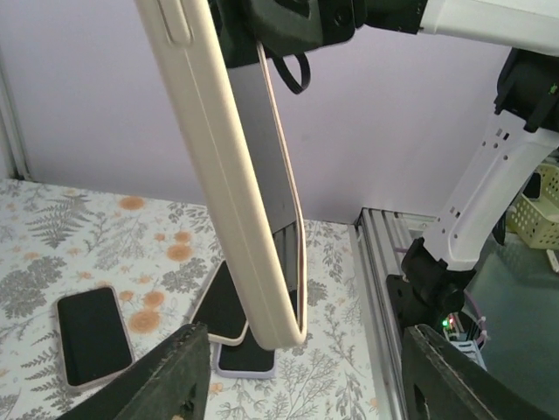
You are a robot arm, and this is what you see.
Camera-to-spot at 151,335 range? Approximately 51.4 cm.
Camera-to-spot at 311,147 range? Approximately 76.0 cm.
Camera-to-spot at 209,223 range? Approximately 72.9 cm.
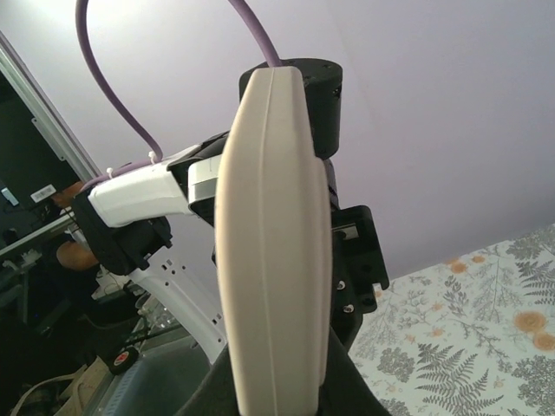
Camera-to-spot at 83,181 range? Approximately 81.7 cm.
Camera-to-spot at 172,317 range? Approximately 108.1 cm.
Camera-to-spot at 56,199 range? Approximately 90.1 cm.
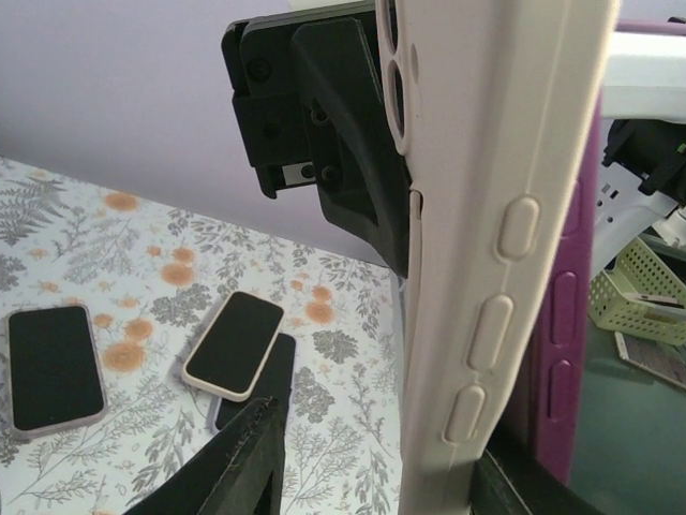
Camera-to-spot at 35,239 range? Approximately 58.8 cm.
Camera-to-spot at 527,380 range? Approximately 6.8 cm.
Camera-to-spot at 526,457 range? Approximately 6.5 cm.
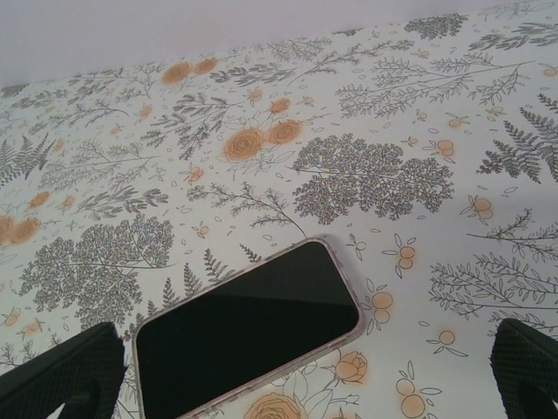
Camera-to-spot at 411,269 range? Approximately 23.6 cm.
Camera-to-spot at 548,240 range? Approximately 21.7 cm.
Camera-to-spot at 380,58 range? Approximately 36.4 cm.
